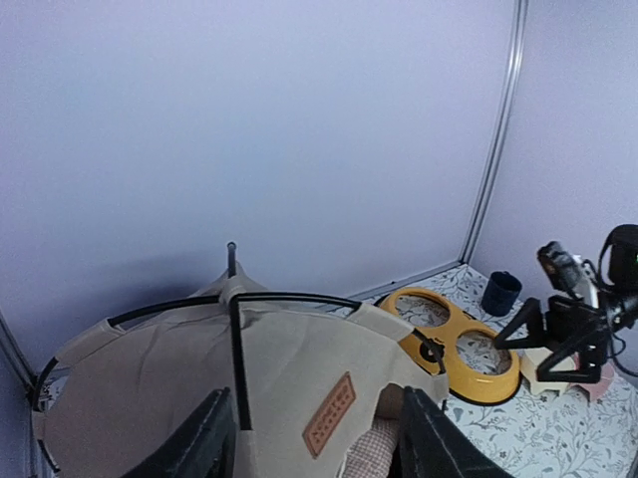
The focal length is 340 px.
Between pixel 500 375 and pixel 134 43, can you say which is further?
pixel 500 375

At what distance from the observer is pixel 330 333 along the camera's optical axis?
24.7 cm

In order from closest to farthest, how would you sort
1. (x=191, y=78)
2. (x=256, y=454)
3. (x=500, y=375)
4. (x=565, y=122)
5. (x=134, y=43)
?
1. (x=256, y=454)
2. (x=134, y=43)
3. (x=191, y=78)
4. (x=500, y=375)
5. (x=565, y=122)

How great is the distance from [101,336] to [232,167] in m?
0.37

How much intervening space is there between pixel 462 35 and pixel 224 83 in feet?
1.80

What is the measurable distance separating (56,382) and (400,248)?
0.81 metres

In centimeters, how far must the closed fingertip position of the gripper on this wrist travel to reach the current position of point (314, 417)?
13.1

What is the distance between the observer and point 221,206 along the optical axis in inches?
21.35

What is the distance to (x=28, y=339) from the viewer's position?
439 mm

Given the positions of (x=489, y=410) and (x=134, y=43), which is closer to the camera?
(x=134, y=43)

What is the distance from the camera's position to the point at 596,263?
650 mm

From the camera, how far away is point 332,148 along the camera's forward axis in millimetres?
603

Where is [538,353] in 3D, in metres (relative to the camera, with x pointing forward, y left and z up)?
(0.572, -0.462, -0.246)

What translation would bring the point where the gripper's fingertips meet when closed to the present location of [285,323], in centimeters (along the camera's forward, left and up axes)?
(13.8, 2.2, -1.0)

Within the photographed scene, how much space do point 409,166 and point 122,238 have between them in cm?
58.7

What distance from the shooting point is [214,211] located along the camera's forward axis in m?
0.54

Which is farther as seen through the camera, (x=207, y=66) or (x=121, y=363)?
(x=207, y=66)

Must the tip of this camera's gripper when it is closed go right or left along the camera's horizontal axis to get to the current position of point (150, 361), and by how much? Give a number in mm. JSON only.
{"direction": "left", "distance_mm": 113}

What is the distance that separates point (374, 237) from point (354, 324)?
509 mm

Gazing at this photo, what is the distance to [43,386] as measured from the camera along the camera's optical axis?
43.6 cm

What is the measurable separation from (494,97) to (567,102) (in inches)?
8.00

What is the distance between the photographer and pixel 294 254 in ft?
2.18

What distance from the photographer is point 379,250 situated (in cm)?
79.1

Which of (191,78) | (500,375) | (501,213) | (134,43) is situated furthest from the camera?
(501,213)

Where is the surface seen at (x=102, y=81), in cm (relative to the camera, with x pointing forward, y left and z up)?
(36.3, 28.8, 20.7)

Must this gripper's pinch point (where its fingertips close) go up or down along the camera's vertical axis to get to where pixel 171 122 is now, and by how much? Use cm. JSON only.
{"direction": "up", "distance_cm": 21.3}

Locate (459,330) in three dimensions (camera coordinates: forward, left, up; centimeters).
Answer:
(64.7, -29.7, -19.9)
